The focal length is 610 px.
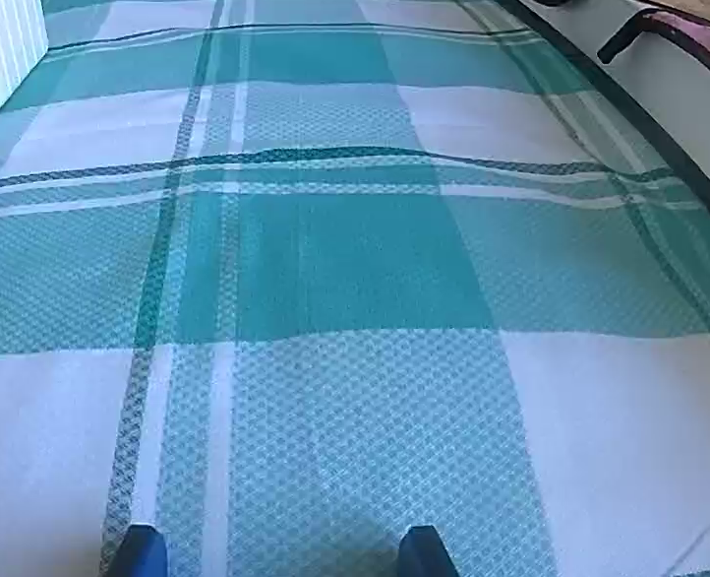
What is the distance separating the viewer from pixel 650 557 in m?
0.121

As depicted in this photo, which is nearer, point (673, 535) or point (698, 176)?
point (673, 535)

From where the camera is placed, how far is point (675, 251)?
0.209 metres

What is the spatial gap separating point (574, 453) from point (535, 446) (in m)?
0.011

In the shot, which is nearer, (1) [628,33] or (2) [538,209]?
(2) [538,209]

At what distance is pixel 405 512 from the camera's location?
127 millimetres

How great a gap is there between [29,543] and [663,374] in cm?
17.6

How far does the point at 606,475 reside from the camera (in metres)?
0.138

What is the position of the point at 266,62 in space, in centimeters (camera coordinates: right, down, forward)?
(-4.4, -12.3, 30.8)

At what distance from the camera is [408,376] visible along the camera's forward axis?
0.510 ft

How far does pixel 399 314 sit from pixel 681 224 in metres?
0.138

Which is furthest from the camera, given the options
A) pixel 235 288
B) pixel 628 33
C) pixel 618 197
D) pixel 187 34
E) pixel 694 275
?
pixel 187 34

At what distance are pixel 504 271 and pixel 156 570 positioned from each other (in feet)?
0.452

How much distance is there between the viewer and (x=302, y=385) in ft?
0.496

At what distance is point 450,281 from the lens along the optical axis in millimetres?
184

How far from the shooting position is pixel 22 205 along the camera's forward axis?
0.202 meters

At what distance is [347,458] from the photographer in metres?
0.137

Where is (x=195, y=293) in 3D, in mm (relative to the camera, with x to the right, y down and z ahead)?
(-47, 1, 173)

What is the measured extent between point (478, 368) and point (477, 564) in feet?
0.182

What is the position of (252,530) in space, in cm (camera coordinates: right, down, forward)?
(-2.2, 5.2, 12.1)

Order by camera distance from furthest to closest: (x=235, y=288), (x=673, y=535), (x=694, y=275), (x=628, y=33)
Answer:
(x=628, y=33) > (x=694, y=275) > (x=235, y=288) > (x=673, y=535)

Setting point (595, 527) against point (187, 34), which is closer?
point (595, 527)

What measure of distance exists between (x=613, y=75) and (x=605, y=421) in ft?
0.770
